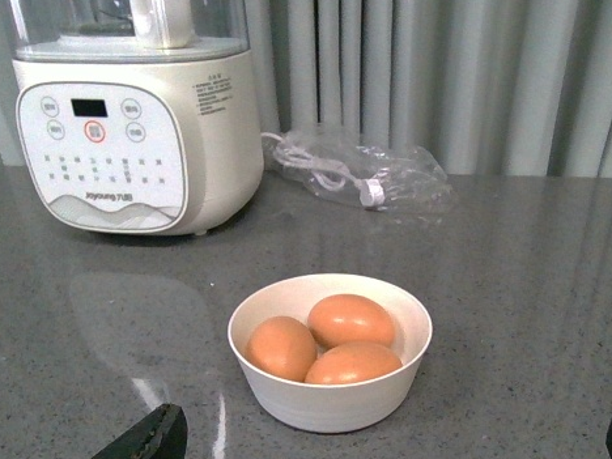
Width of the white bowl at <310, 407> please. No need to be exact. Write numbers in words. eleven centimetres
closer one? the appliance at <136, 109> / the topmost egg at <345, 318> the topmost egg
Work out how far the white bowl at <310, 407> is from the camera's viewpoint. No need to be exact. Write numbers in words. twenty-seven centimetres
